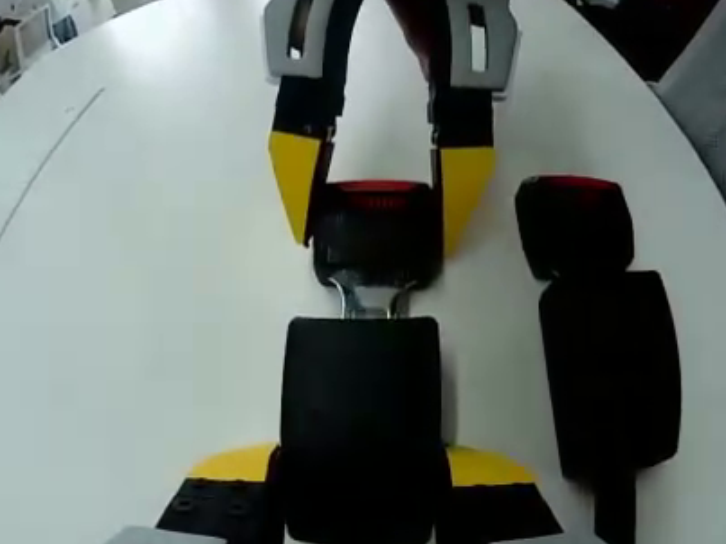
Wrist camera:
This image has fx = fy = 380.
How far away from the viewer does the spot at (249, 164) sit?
21.4 cm

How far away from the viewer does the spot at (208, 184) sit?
20.9 cm

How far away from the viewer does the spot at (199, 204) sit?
20.2 cm

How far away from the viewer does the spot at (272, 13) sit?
12.5 cm

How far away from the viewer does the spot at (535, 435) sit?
12.8 cm

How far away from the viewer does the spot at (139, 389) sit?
14.7 cm

